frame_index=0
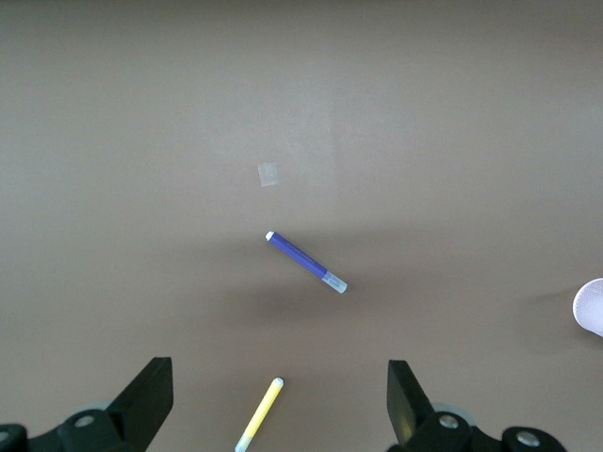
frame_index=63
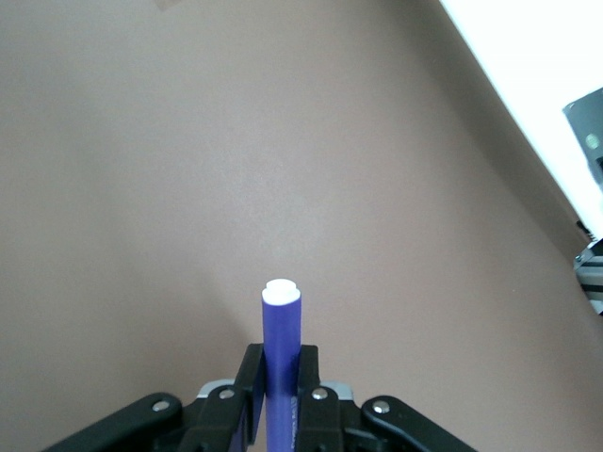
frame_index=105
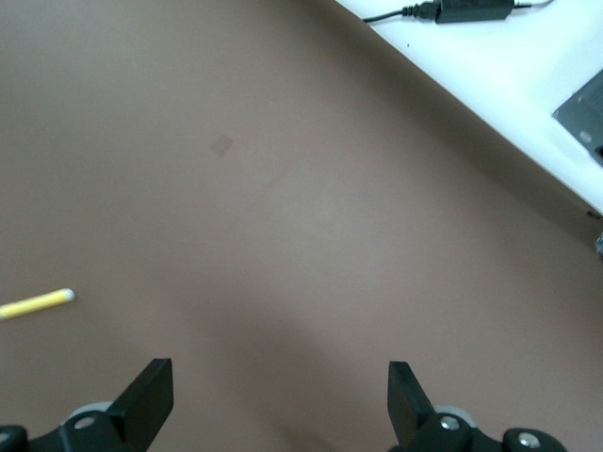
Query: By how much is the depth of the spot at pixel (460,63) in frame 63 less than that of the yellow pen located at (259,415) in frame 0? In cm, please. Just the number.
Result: 11.8
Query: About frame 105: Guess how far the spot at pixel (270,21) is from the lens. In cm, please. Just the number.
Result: 54.5
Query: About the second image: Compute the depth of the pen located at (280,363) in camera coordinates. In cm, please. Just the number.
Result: 14.8
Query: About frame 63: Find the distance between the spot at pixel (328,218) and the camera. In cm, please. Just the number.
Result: 38.2
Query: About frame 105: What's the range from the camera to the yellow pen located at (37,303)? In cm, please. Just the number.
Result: 51.0
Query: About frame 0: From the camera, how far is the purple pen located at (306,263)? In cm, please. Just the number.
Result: 51.0
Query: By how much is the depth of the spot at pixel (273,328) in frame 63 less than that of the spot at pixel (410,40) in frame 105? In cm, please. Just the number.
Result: 39.9
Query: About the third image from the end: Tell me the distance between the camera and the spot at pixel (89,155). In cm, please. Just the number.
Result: 49.2
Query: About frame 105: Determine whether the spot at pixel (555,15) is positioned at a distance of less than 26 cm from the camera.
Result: nope
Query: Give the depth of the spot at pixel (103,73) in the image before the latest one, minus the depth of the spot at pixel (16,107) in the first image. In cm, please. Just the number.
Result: -12.4
